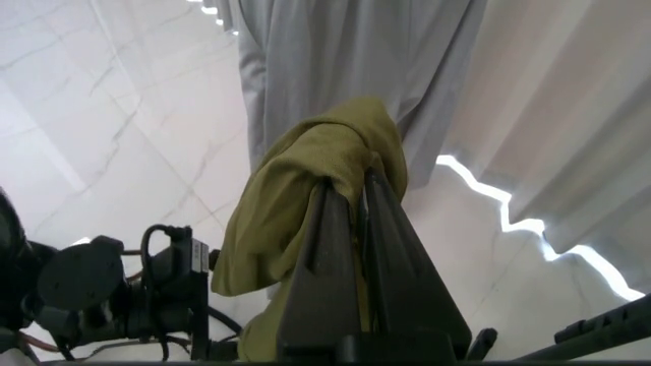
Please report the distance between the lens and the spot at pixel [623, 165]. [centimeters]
86.8 centimeters

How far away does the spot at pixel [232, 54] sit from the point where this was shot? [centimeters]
167.7 centimeters

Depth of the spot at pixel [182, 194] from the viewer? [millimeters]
1125 millimeters

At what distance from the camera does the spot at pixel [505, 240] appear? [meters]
1.134 meters

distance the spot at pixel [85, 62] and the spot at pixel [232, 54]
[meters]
0.671 meters

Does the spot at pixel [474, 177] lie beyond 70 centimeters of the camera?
yes

